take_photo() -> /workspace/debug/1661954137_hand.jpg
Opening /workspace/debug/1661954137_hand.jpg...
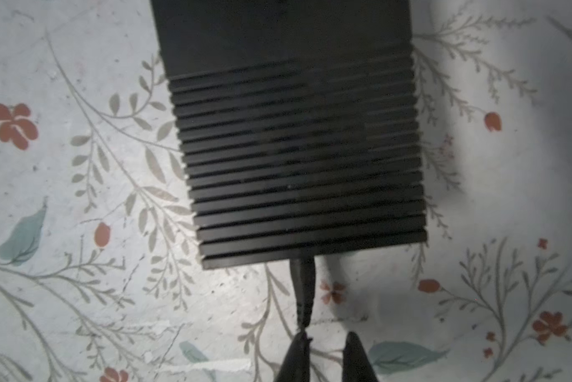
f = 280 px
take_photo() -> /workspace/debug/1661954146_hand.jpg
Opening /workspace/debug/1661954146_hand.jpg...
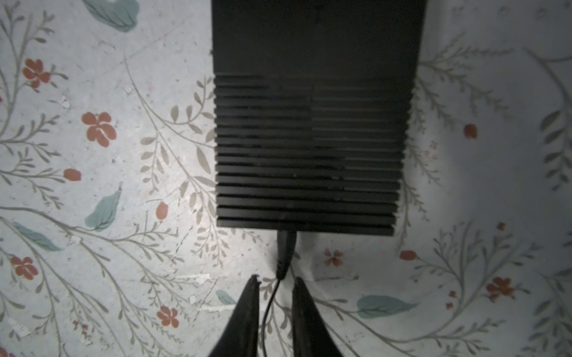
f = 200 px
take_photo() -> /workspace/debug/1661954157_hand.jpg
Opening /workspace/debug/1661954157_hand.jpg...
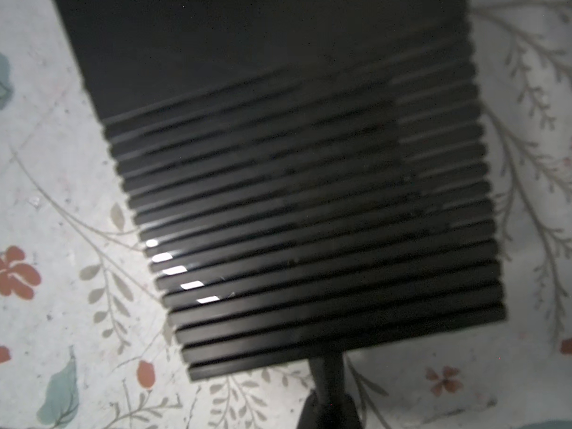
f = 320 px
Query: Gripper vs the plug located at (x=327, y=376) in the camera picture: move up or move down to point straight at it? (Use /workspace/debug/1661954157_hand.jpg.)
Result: Up, in the image.
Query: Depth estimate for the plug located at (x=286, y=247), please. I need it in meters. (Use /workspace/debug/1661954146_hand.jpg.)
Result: It's roughly 0.099 metres from the lens.
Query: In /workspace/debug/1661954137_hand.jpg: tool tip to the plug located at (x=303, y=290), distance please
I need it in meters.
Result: Distance is 0.019 metres.
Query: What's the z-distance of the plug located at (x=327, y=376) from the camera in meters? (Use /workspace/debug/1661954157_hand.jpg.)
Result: 0.084 metres, roughly.
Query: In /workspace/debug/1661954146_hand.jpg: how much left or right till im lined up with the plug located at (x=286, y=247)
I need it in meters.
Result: Probably 0.006 metres right.
